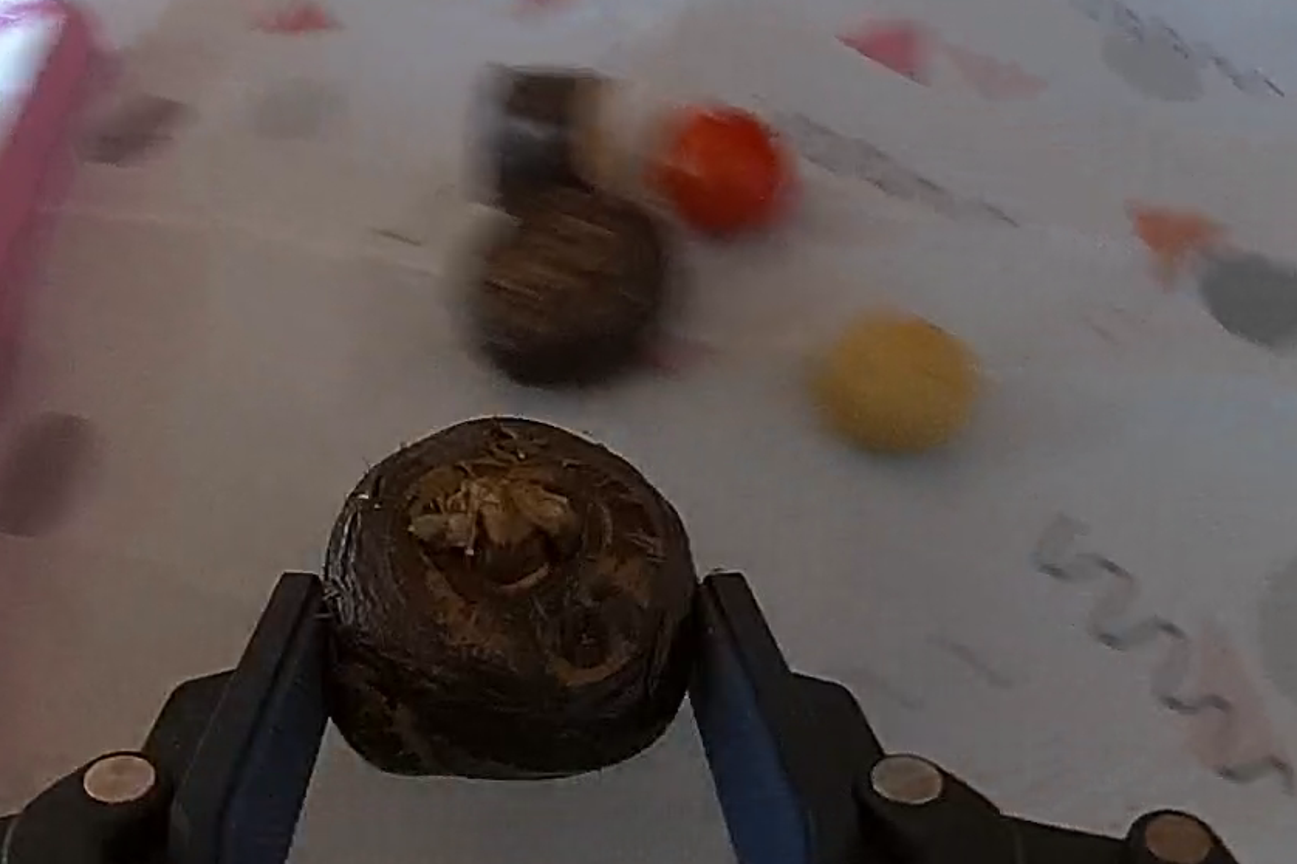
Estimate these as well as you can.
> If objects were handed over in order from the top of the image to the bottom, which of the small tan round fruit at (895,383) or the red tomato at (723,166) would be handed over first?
The red tomato
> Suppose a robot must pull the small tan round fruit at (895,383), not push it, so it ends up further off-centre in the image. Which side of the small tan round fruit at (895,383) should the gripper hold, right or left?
Right
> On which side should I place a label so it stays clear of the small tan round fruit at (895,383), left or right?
Left
